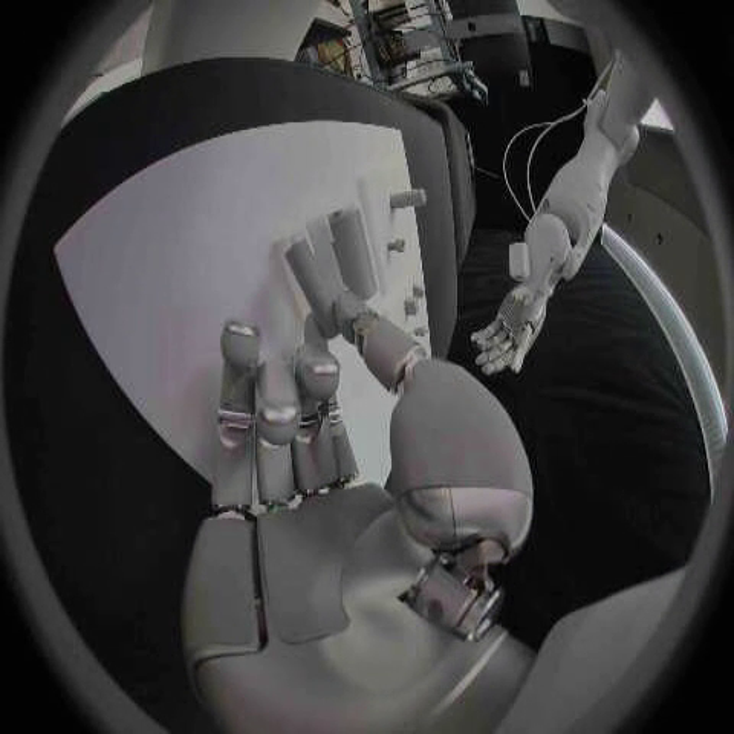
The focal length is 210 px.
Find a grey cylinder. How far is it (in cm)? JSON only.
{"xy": [350, 240], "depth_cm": 13.9}
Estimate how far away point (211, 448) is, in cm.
9.8
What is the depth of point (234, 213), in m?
0.091
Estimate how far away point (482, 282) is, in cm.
138.7
